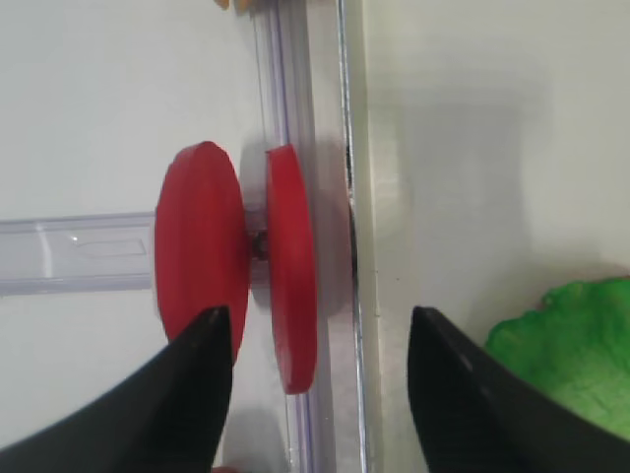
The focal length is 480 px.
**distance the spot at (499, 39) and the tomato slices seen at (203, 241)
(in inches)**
The distance is about 5.6 inches.

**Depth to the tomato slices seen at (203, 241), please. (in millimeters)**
Approximately 150 millimeters.

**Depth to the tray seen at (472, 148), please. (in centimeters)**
Roughly 20.2 centimeters from the viewpoint.

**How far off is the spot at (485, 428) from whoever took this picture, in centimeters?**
Close to 7.1 centimeters.

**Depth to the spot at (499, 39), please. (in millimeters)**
Roughly 196 millimeters from the viewpoint.

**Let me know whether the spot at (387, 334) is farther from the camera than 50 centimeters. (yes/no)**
No

